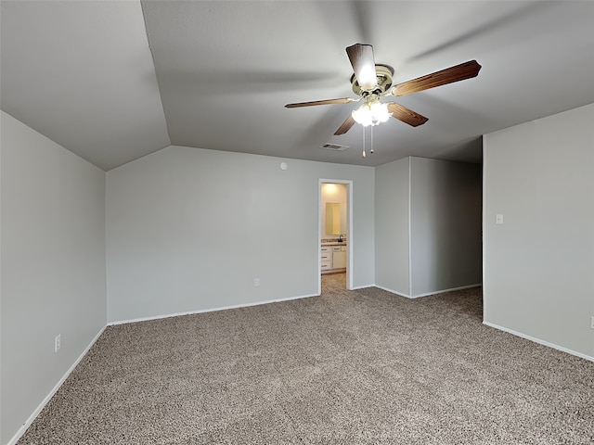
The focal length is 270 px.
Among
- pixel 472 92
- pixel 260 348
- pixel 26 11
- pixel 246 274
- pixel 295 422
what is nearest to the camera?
pixel 26 11

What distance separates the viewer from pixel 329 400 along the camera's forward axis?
6.59 feet

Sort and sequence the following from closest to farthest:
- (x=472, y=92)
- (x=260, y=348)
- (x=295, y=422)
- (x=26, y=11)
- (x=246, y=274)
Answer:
(x=26, y=11), (x=295, y=422), (x=472, y=92), (x=260, y=348), (x=246, y=274)

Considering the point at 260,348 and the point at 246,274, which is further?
the point at 246,274

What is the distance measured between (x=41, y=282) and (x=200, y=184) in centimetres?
224

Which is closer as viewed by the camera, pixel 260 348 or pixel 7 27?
pixel 7 27

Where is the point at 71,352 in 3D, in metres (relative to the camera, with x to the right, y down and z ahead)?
(-2.06, 1.19, 2.45)

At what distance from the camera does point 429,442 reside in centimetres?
161

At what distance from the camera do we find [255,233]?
170 inches

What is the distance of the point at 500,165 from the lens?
3.26 metres

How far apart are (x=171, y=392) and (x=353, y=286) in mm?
3648

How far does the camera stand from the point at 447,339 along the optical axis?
3012 millimetres

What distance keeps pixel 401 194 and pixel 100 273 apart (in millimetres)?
4604

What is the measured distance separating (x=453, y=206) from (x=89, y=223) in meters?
5.56

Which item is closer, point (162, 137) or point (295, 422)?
point (295, 422)

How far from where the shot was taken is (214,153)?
403cm

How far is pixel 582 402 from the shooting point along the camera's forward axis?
1.95 m

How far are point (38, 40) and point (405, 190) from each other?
457 cm

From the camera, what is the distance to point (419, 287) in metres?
4.64

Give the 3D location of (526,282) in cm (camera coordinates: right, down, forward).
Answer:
(260, 68, 303)

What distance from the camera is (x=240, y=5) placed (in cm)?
128

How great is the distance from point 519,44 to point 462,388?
2435mm

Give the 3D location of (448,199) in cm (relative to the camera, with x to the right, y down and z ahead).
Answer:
(278, -42, 490)
